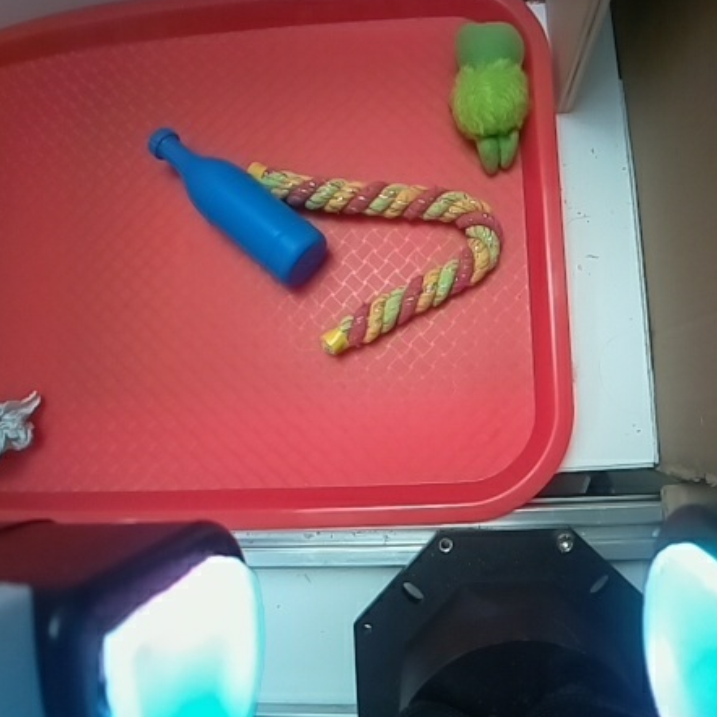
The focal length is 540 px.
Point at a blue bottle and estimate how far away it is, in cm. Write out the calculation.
Location: (242, 211)
Edge pixels: (215, 225), (253, 179)
Size in the image = sqrt((253 - 215)^2 + (225 - 179)^2) = 60 px
True size ≈ 3.1 cm
Depth = focal length * true size / size in the image = 540 * 3.1 / 60 = 27.9 cm
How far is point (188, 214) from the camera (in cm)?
29.7
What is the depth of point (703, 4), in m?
0.213
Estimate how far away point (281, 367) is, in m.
0.288
